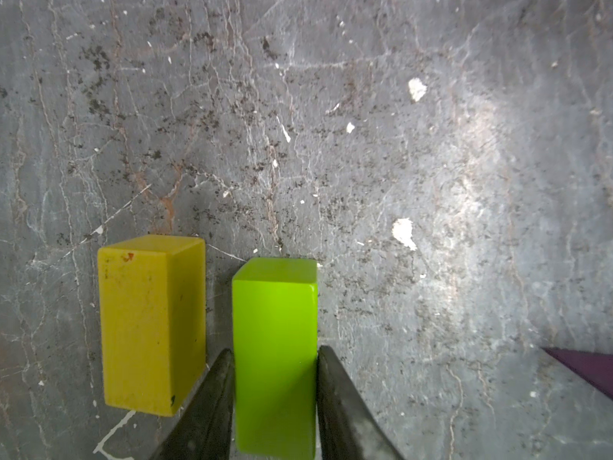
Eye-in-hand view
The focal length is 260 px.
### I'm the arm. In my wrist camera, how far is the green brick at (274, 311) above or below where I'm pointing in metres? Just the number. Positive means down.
-0.026

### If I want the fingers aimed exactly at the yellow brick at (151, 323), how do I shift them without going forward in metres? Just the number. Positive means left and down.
(0.044, -0.016)

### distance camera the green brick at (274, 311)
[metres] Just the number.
0.083

